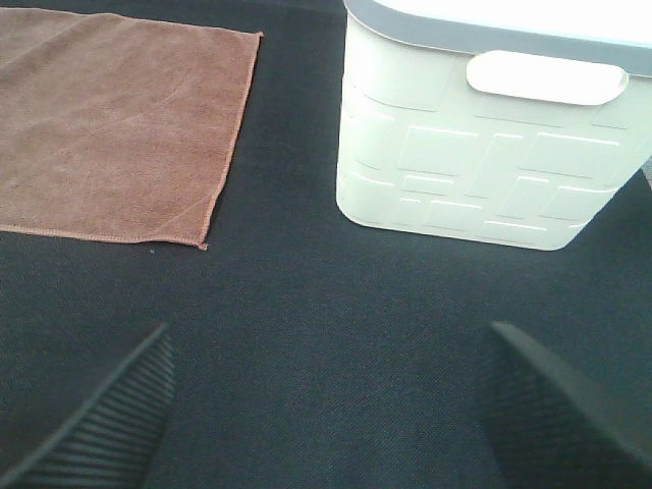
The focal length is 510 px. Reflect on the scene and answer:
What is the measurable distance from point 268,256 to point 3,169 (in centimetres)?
25.3

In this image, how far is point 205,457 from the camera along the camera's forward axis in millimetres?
324

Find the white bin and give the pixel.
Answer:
(479, 143)

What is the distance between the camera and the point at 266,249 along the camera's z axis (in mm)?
428

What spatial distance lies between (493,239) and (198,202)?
261 mm

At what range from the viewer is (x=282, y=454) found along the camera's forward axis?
32.9 cm

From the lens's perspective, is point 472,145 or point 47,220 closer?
point 472,145

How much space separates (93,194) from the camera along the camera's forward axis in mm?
449

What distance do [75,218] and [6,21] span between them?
0.329 meters

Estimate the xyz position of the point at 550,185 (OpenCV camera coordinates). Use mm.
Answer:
(166, -30, 380)

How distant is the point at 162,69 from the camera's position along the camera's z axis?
567 mm

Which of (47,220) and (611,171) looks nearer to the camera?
(611,171)

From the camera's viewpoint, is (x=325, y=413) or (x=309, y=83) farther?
(x=309, y=83)

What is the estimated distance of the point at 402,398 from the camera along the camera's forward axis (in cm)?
35.8

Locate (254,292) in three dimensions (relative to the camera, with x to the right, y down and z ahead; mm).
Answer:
(-57, 52, 401)

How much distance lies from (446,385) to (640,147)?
0.208 metres

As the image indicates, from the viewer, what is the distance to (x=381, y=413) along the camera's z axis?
0.351 meters

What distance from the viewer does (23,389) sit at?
1.118 ft
